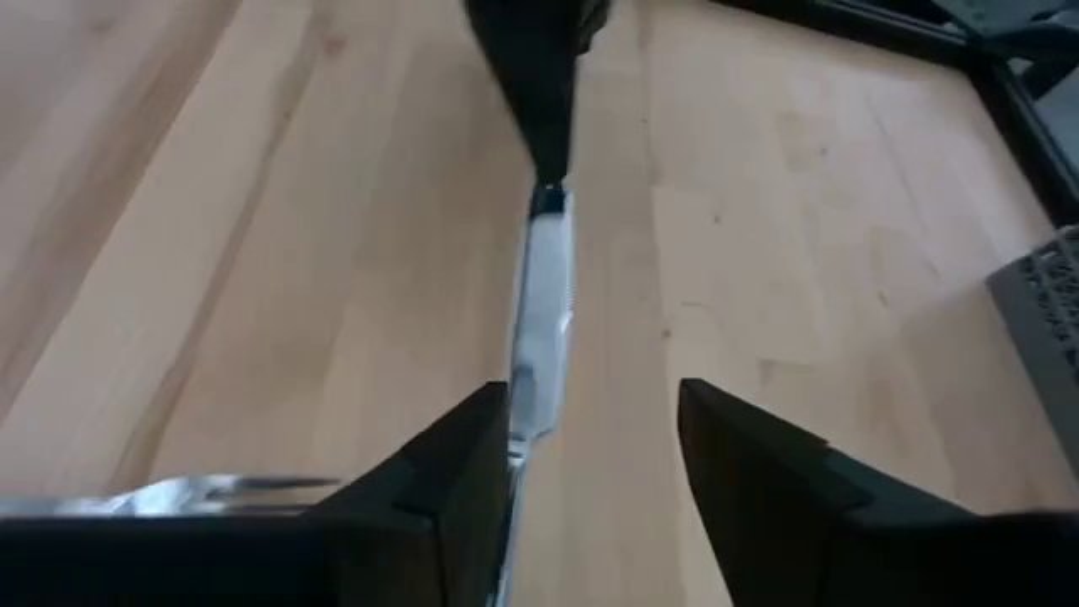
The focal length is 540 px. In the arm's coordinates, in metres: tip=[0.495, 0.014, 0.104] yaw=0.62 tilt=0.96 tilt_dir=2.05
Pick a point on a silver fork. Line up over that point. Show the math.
Silver fork: pixel (211, 494)
Where the gripper would land: (513, 515)
Error right in the image ≈ -0.100 m
Error up in the image ≈ 0.000 m
Image right, in the arm's axes = (cos(yaw), sin(yaw)) = (cos(0.62), sin(0.62)) = (0.814, 0.581)
Image up, in the arm's axes = (-sin(yaw), cos(yaw)) = (-0.581, 0.814)
Move = error right * image right + error up * image up = -0.100 * (0.814, 0.581) + 0.000 * (-0.581, 0.814) = (-0.081, -0.058) m
New position = tip + move = (0.495, 0.014) + (-0.081, -0.058) = (0.414, -0.044) m
Distance to move = sqrt((-0.081)^2 + (-0.058)^2) = 0.100 m
Lined up before moving (within 0.02 m)? 0.100 >= 0.02, so no
